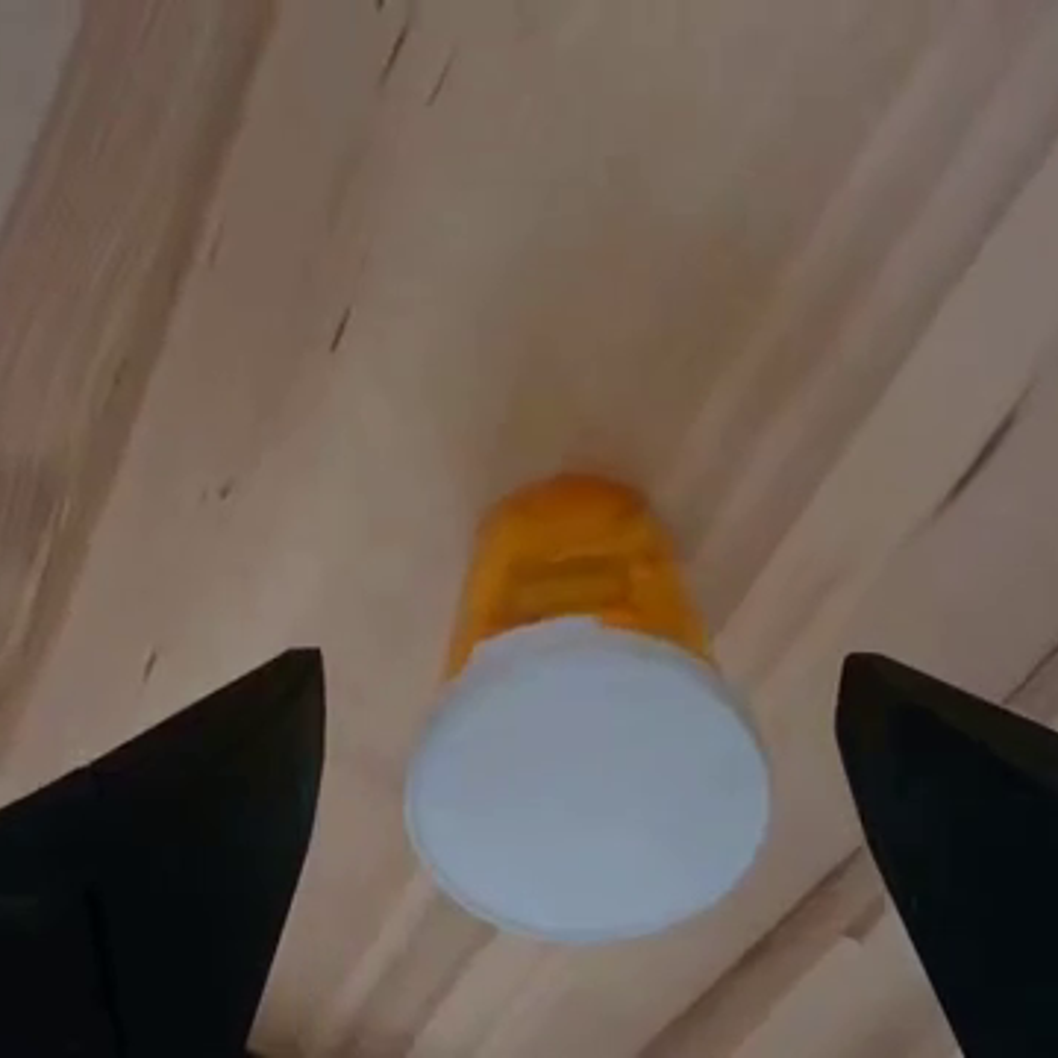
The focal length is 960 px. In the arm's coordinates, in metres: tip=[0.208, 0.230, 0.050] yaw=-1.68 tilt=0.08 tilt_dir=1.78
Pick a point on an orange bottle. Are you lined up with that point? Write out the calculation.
Orange bottle: at (580, 747)
Where the gripper would land: (602, 703)
Error right in the picture ≈ -0.003 m
Error up in the picture ≈ -0.003 m
Picture right, in the arm's axes = (cos(yaw), sin(yaw)) = (cos(-1.68), sin(-1.68)) = (-0.109, -0.994)
Picture up, in the arm's axes = (-sin(yaw), cos(yaw)) = (0.994, -0.109)
Move = error right × picture right + error up × picture up = -0.003 × (-0.109, -0.994) + (-0.003) × (0.994, -0.109) = (-0.003, 0.003) m
Target = tip + move = (0.208, 0.230) + (-0.003, 0.003) = (0.205, 0.233) m
Length of the move = √((-0.003)² + 0.003²) = 0.004 m
Lined up (within 0.02 m)? 0.004 < 0.02, so yes
